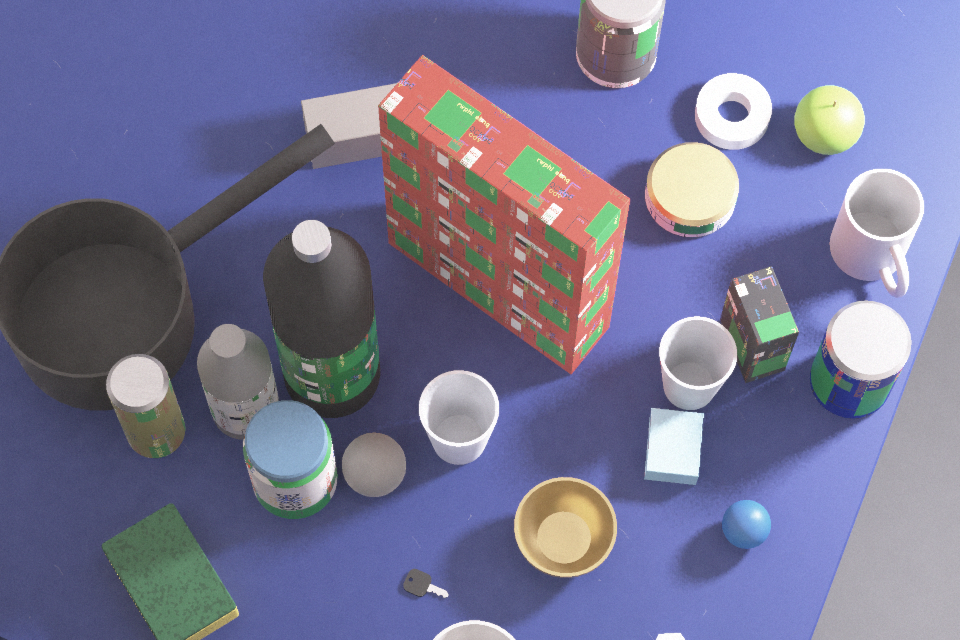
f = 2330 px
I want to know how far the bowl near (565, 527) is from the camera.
6.8 ft
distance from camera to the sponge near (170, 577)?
6.6 ft
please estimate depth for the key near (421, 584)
6.7 ft
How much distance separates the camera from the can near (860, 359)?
6.6 ft
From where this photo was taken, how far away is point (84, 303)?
7.0 ft
